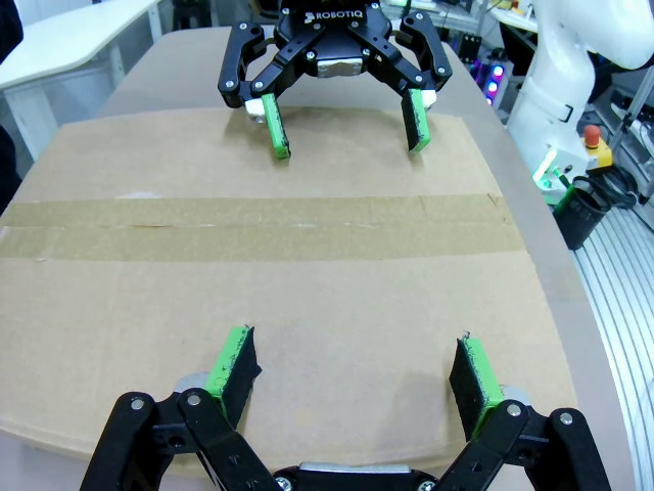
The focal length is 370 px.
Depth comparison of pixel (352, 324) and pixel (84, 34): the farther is pixel (84, 34).
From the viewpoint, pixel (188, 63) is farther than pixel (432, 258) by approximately thirty-five centimetres.
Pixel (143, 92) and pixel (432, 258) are fifty-one centimetres apart.
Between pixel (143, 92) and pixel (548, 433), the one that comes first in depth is pixel (548, 433).
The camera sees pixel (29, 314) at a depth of fifteen centimetres.
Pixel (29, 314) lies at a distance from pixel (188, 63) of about fifty-two centimetres.
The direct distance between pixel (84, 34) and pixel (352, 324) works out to one hundred six centimetres.
